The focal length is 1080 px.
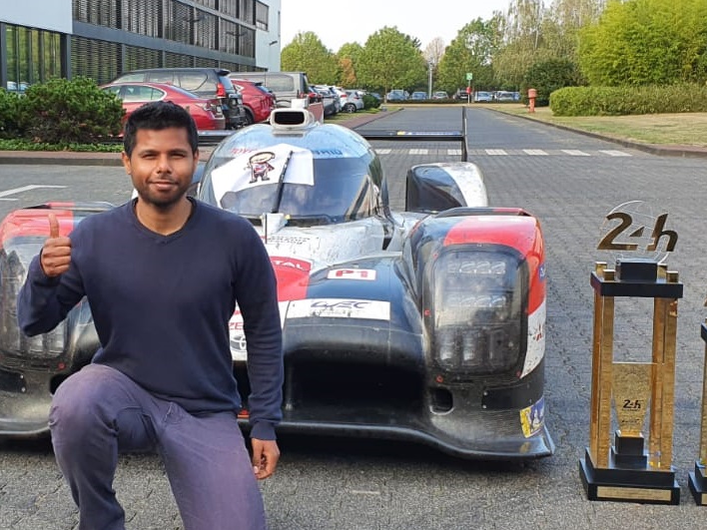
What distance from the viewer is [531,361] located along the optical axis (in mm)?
4369

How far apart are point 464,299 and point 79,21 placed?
35.8 meters

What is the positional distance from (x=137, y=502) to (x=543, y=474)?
1.64 meters

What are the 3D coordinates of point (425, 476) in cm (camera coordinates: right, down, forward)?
(29, 86, 441)

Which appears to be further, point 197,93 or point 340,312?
point 197,93

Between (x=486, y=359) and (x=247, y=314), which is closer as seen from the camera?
(x=247, y=314)

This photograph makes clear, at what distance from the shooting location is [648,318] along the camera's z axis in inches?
296

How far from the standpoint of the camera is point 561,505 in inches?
163

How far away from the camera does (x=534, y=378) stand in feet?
14.4

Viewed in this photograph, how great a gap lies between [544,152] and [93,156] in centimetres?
1156

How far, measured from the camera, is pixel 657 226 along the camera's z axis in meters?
4.14

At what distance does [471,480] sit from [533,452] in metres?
0.28

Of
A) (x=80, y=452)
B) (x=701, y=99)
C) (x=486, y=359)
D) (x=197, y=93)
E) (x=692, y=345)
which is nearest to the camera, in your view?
(x=80, y=452)

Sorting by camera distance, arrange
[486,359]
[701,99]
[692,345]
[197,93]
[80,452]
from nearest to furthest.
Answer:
[80,452], [486,359], [692,345], [197,93], [701,99]

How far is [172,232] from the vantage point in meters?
3.48

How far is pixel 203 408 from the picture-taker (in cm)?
352

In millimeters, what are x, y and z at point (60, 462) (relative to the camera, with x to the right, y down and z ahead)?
(-919, 621, 3349)

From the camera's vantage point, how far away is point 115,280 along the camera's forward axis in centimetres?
340

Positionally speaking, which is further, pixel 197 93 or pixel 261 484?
pixel 197 93

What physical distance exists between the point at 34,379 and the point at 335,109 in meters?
45.3

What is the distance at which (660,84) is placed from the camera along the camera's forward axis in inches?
2120

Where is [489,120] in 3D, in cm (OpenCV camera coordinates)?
(666, -709, 5296)

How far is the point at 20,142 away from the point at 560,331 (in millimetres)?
16496
